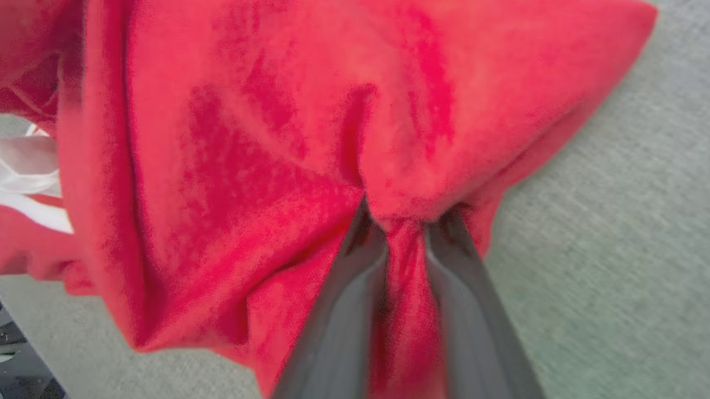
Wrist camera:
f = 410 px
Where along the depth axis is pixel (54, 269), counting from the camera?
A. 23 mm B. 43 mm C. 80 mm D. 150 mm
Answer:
D
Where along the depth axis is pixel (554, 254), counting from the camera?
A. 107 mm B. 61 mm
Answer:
A
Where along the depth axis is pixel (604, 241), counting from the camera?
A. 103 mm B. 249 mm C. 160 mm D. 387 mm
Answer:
A
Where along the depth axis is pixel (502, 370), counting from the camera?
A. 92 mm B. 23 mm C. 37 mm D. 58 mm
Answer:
D
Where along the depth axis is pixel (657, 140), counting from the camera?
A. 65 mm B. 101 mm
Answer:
B
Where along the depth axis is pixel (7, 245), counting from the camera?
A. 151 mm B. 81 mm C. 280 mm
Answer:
A
